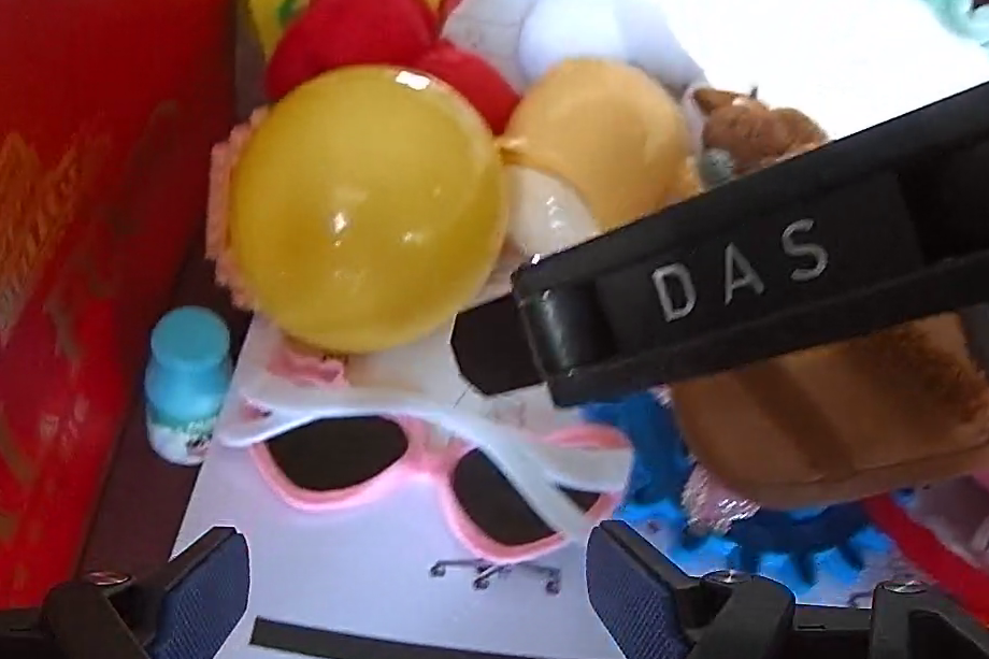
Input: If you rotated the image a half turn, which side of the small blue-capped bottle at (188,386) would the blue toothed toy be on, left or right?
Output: Left
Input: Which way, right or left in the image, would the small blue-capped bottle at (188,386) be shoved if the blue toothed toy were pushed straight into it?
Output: Left
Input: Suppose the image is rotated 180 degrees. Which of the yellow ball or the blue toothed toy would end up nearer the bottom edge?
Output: The yellow ball
